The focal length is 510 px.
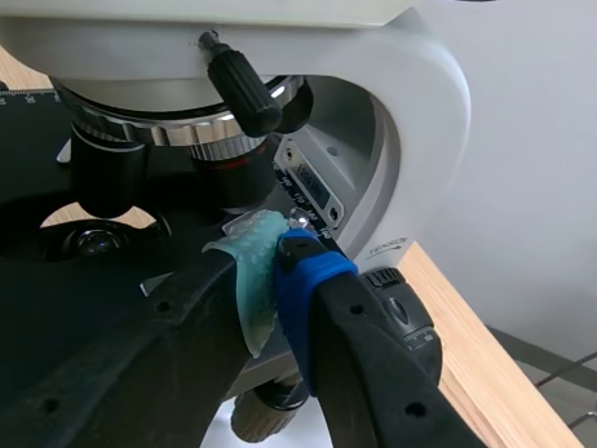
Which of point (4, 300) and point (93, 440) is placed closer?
point (93, 440)

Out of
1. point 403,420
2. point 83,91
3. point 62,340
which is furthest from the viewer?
point 62,340

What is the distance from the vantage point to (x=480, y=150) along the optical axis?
1066 mm

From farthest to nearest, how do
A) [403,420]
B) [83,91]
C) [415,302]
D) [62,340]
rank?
[415,302] → [62,340] → [83,91] → [403,420]

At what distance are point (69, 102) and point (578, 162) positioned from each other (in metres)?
1.136

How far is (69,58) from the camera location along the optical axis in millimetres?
95

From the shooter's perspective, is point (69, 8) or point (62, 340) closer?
point (69, 8)

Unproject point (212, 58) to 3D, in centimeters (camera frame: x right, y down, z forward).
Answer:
(-1.6, -3.1, 9.6)

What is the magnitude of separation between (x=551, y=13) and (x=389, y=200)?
0.864 meters

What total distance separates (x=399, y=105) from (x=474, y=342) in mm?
358

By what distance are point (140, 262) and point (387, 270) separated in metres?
0.134

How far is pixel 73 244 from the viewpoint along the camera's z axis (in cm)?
16.6

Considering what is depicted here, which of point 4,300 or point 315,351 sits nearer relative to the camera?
point 315,351

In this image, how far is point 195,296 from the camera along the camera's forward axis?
0.311ft

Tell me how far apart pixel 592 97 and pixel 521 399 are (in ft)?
2.509

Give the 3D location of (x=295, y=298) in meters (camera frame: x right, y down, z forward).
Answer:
(-0.001, 0.016, 0.110)

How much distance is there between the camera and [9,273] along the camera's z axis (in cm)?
14.2

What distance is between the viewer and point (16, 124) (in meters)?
0.184

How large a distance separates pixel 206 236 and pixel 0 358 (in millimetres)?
70

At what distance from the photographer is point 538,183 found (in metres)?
1.098

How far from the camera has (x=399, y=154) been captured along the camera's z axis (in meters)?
0.172

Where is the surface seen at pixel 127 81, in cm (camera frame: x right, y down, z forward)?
(-3.5, -2.9, 10.6)

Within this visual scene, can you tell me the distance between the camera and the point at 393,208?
20.5 cm
